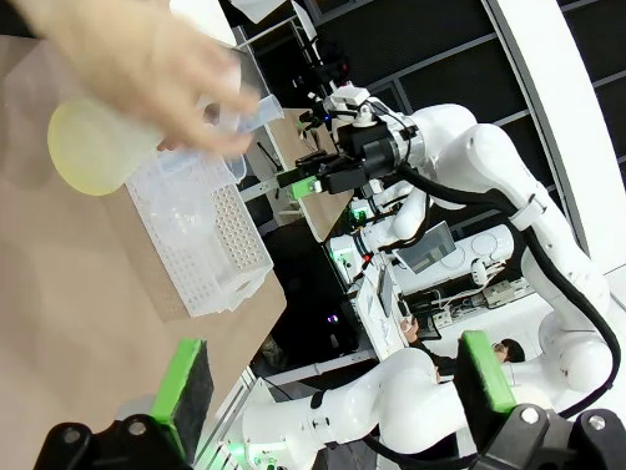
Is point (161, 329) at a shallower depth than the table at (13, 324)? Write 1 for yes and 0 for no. 0
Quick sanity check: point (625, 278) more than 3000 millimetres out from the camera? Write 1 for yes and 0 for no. 1
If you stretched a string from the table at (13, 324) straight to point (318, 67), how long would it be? About 3999 millimetres.
